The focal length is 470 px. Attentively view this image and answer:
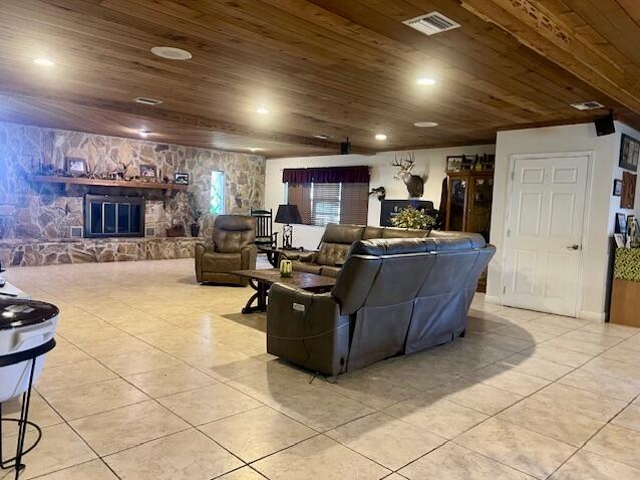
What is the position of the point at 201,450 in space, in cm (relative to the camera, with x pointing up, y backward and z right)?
(-102, -227, -58)

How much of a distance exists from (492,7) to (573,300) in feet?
13.8

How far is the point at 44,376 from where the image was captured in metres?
3.15

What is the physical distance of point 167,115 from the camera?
597 cm

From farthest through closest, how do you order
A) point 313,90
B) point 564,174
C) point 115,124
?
point 115,124
point 564,174
point 313,90

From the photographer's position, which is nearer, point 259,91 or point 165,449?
point 165,449

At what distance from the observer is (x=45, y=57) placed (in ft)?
12.3

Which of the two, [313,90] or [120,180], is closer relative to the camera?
[313,90]

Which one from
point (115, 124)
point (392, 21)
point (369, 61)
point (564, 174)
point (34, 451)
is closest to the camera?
point (34, 451)

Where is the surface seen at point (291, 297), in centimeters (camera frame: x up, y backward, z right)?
(-42, -339, -21)

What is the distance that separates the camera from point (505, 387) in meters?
3.26

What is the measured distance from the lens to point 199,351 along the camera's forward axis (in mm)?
3768

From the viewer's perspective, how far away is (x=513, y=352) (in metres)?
4.03

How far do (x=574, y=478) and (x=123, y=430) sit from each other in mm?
2220

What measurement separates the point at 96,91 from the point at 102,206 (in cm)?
424

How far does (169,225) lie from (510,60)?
7.75 meters

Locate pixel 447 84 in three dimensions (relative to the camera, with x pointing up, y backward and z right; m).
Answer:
(1.34, -4.04, 1.10)

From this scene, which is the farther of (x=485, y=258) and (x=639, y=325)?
(x=639, y=325)

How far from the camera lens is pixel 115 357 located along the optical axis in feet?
11.7

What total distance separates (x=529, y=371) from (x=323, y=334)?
169 centimetres

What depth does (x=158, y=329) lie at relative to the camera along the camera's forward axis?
14.3ft

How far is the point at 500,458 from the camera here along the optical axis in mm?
2309

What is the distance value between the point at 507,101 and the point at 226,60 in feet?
8.92
